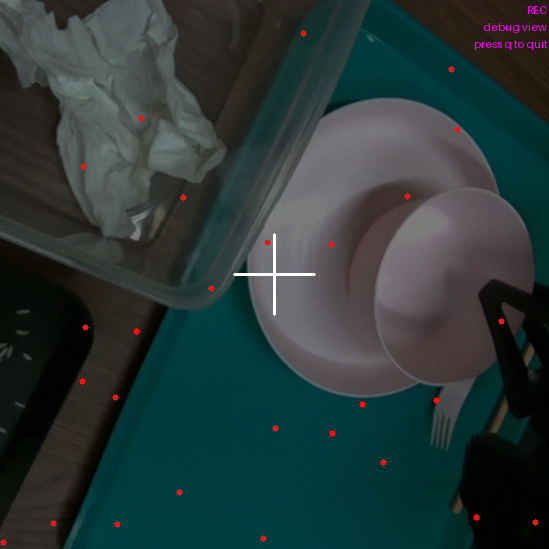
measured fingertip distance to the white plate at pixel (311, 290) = 228 mm.
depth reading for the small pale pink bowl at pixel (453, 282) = 345 mm.
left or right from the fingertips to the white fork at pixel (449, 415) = Right.
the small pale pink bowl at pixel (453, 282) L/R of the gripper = Right.
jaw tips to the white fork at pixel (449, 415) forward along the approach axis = 212 mm.
